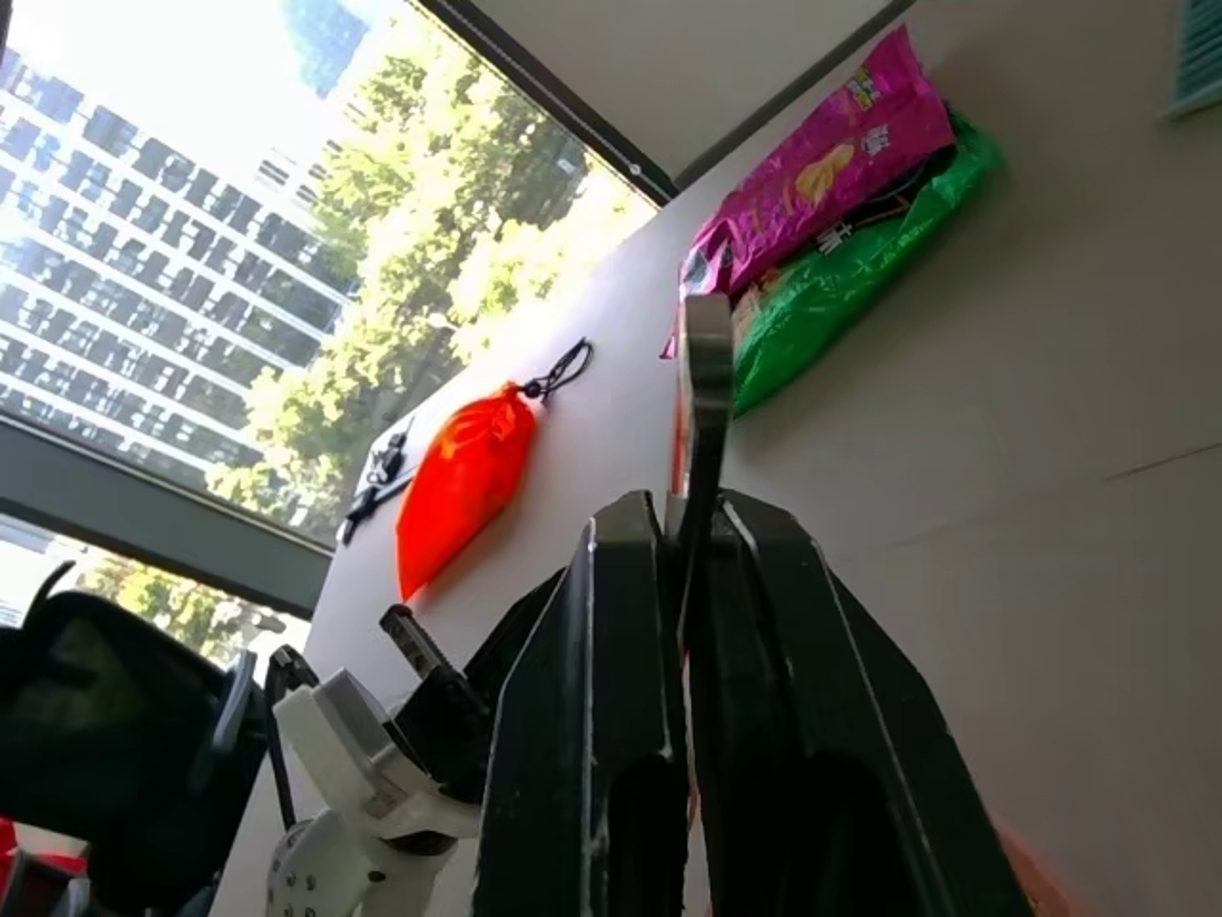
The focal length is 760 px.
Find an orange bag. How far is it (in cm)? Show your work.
Position in the image: (472, 467)
Endpoints: (435, 436), (518, 484)
Apparent size = √((518 − 435)² + (484 − 436)²) = 96 px
Real size ≈ 8.2 cm
Depth = focal length × real size / apparent size = 760 × 8.2 / 96 = 64.9 cm
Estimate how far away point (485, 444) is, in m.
0.63
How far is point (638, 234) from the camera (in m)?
0.70
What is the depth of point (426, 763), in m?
0.28
